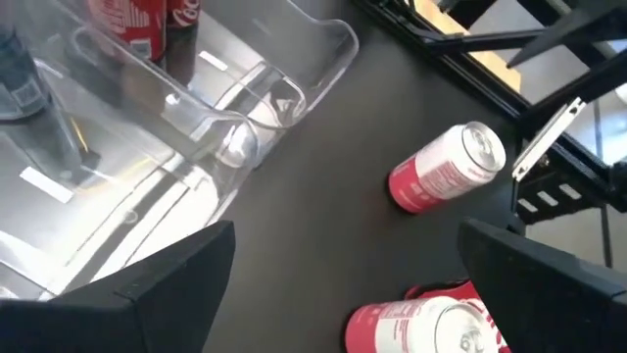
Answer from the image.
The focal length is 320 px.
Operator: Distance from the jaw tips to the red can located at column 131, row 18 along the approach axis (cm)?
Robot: Approx. 20.0 centimetres.
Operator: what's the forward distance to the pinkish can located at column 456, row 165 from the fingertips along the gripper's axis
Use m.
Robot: About 0.196 metres along the axis.
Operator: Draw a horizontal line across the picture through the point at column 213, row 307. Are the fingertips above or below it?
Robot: The fingertips appear above the point at column 213, row 307 in the picture.
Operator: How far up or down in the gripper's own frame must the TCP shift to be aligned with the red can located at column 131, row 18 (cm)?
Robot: The gripper's vertical error to the red can located at column 131, row 18, expressed in its own frame, is 9.4 centimetres up.
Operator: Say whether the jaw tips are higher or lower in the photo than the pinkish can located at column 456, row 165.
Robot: The jaw tips are lower in the photo.
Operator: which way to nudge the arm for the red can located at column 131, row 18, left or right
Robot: Hmm, left.
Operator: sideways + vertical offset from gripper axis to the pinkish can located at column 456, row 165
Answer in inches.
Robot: The sideways and vertical offset from the gripper's axis to the pinkish can located at column 456, row 165 is 4.9 inches right and 1.4 inches down.
